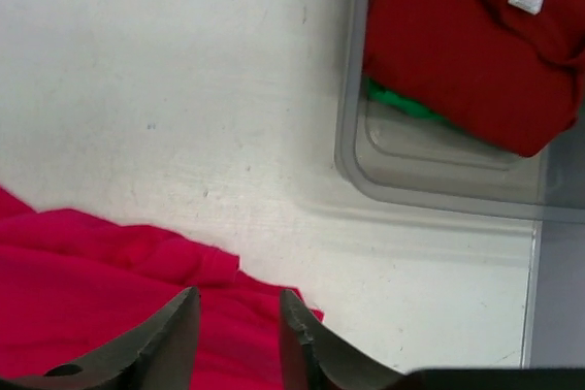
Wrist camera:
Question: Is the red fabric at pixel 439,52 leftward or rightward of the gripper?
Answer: right

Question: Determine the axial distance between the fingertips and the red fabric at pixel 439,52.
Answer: 25.6 centimeters

